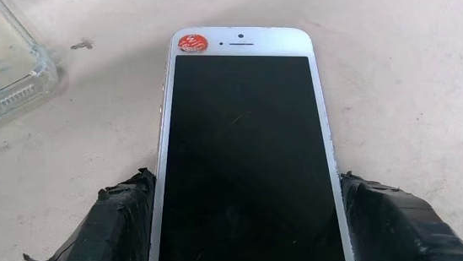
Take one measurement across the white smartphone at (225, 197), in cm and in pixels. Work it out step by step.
Physical size ≈ 5.5 cm
Opposite edges: (153, 197), (341, 197)
Size in the image = 341 − 153 = 188 px
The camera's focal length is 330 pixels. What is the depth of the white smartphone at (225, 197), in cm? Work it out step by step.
Distance from the camera = focal length × physical size / size in the image = 330 × 5.5 / 188 = 9.7 cm
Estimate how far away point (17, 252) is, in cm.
9.8
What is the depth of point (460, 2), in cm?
15.2
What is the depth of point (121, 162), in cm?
11.2
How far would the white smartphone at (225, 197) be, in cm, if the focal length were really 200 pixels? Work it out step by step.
Distance from the camera = focal length × physical size / size in the image = 200 × 5.5 / 188 = 5.9 cm
